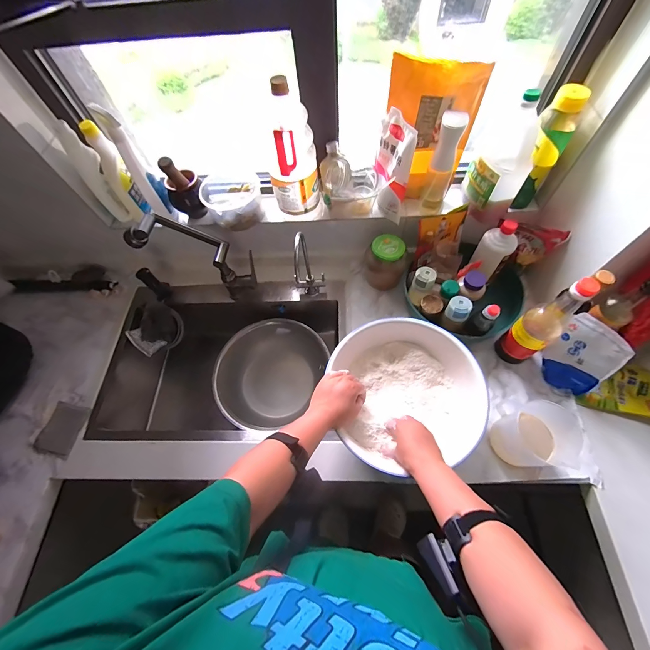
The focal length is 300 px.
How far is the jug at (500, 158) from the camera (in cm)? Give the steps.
Endpoints: (540, 91), (470, 213)
Real size ≈ 30.6 cm
Apparent size = √((540 - 470)² + (213 - 91)²) = 141 px
Depth = focal length × real size / apparent size = 300 × 30.6 / 141 = 65.1 cm
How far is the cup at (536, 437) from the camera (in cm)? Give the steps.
Endpoints: (488, 433), (582, 433)
Real size ≈ 19.3 cm
Apparent size = 582 - 488 = 94 px
Depth = focal length × real size / apparent size = 300 × 19.3 / 94 = 61.6 cm
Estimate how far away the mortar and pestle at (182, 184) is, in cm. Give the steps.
Endpoints: (170, 158), (190, 218)
Real size ≈ 15.5 cm
Apparent size = √((190 - 170)² + (218 - 158)²) = 63 px
Depth = focal length × real size / apparent size = 300 × 15.5 / 63 = 73.8 cm
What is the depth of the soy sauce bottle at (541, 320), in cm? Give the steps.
Endpoints: (499, 357), (598, 281)
Real size ≈ 25.9 cm
Apparent size = √((598 - 499)² + (357 - 281)²) = 125 px
Depth = focal length × real size / apparent size = 300 × 25.9 / 125 = 62.2 cm
